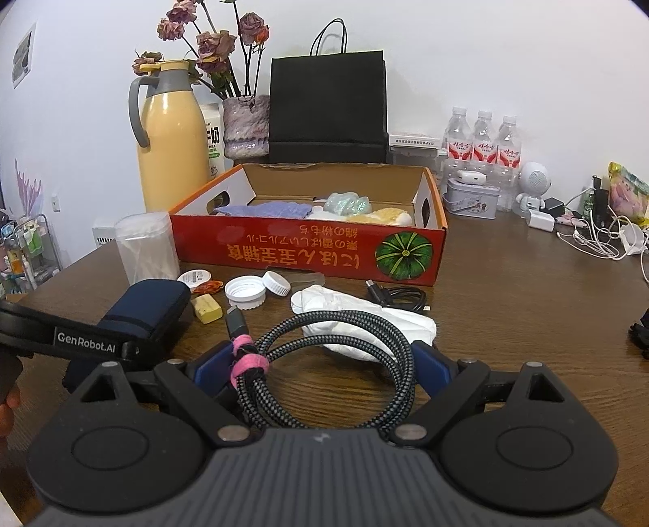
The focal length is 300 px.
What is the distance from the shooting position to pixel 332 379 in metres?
0.206

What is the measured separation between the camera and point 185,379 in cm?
7.7

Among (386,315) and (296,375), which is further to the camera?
(386,315)

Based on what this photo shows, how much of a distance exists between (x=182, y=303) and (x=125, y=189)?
982 millimetres

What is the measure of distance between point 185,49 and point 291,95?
44.4 cm

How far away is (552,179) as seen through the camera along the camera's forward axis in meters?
0.572

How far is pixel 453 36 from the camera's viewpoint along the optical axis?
19.35 inches

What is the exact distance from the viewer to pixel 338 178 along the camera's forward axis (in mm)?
495

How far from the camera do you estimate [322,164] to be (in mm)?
487

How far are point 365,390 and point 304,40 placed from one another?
0.758m

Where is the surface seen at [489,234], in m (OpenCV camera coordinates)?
(0.288, -0.065, 0.469)

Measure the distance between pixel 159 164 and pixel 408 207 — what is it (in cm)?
43.3

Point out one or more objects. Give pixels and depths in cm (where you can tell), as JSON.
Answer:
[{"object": "coiled cable", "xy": [345, 365]}, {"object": "desk", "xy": [507, 292], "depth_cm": 30.3}, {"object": "red box", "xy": [308, 249], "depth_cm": 32.2}]

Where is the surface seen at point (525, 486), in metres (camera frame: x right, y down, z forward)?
(0.035, 0.037, 0.033)

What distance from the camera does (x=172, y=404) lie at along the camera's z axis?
0.226 feet

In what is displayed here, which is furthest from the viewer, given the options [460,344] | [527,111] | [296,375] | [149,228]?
[527,111]

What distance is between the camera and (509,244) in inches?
16.97

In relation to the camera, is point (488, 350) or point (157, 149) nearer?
point (488, 350)
